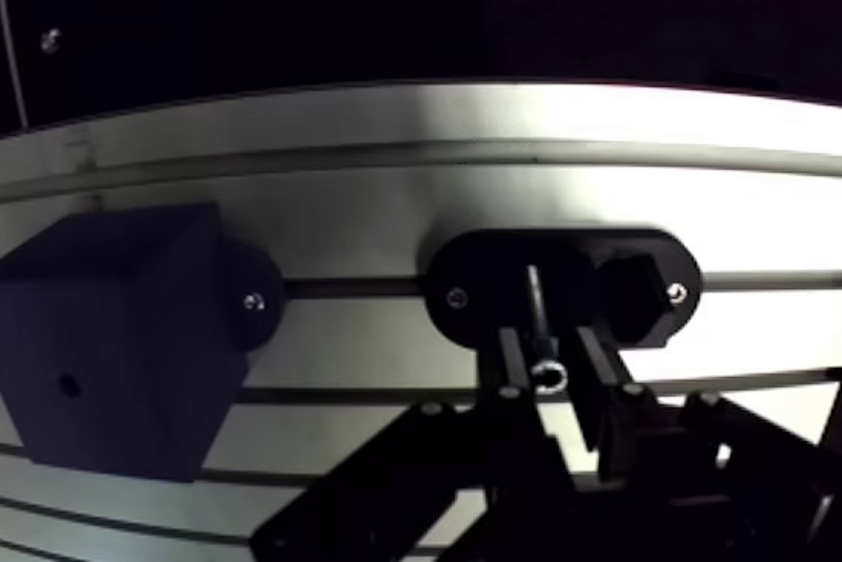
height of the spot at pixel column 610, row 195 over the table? 0.0 centimeters
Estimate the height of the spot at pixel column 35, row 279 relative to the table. 6.7 centimeters
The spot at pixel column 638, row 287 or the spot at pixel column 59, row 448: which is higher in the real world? The spot at pixel column 59, row 448
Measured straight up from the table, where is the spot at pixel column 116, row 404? 7.0 centimeters
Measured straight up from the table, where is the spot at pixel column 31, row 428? 7.0 centimeters
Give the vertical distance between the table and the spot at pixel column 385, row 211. 0.0 centimeters
